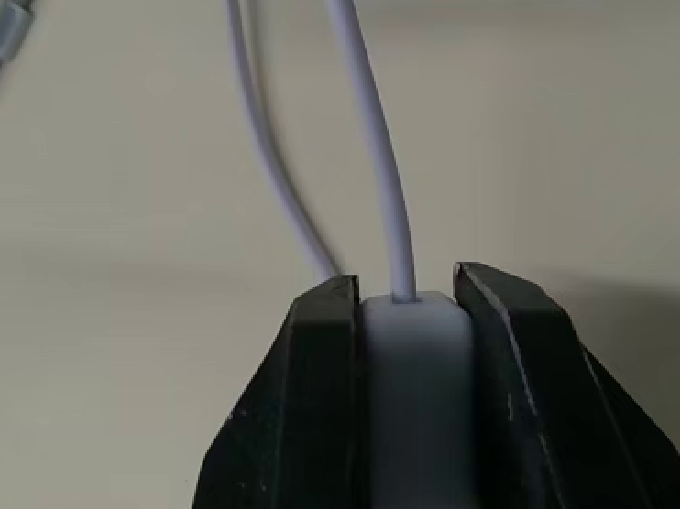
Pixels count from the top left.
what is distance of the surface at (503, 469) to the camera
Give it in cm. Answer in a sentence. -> The distance from the camera to the surface at (503, 469) is 7.1 centimetres.
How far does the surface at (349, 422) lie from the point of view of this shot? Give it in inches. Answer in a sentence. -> The surface at (349, 422) sits 2.5 inches from the camera.
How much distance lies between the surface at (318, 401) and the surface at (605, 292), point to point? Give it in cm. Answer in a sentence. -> In the real scene, the surface at (318, 401) and the surface at (605, 292) are separated by 7.0 centimetres, point to point.
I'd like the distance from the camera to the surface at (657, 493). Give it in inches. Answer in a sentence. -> The camera sees the surface at (657, 493) at a depth of 2.4 inches.
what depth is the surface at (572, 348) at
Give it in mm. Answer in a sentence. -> Measured from the camera, the surface at (572, 348) is 71 millimetres away.
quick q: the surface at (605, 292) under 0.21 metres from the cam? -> Yep
